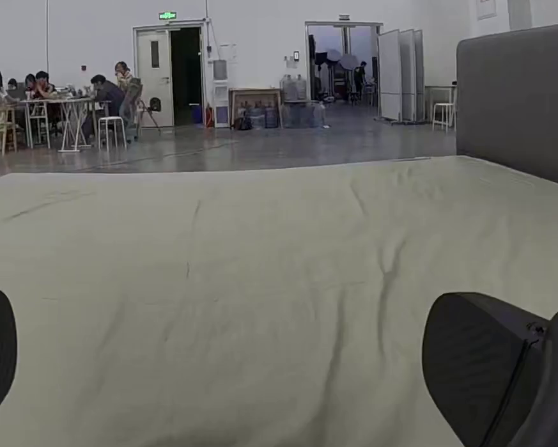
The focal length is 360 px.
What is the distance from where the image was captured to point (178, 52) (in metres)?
6.685

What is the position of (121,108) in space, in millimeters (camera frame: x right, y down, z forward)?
(-2319, -1629, 4804)

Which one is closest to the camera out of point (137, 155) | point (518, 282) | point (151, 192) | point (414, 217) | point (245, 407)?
point (245, 407)

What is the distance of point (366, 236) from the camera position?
783 mm

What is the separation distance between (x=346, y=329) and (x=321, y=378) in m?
0.101

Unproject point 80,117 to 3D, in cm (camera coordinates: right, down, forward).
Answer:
(-302.1, -148.8, 478.4)

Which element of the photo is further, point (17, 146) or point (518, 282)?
point (17, 146)

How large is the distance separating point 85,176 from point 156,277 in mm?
840

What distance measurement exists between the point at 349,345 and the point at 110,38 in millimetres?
7703

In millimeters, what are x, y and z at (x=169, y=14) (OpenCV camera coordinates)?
(-2166, -4148, 6188)

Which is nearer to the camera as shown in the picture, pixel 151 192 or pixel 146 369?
pixel 146 369

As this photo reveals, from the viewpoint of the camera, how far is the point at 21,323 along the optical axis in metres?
0.445

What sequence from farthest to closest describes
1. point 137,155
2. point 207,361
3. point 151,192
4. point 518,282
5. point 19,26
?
1. point 19,26
2. point 137,155
3. point 151,192
4. point 518,282
5. point 207,361

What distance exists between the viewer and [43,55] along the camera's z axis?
5956mm

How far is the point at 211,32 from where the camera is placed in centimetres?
648.3

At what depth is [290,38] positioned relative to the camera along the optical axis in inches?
267.72

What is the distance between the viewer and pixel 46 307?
1.623ft

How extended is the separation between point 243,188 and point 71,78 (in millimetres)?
7209

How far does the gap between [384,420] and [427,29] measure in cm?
887.4

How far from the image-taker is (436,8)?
7.048 m

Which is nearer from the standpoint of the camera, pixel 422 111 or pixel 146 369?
pixel 146 369

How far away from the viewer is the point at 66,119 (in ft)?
15.250

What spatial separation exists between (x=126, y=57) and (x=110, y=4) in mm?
1210
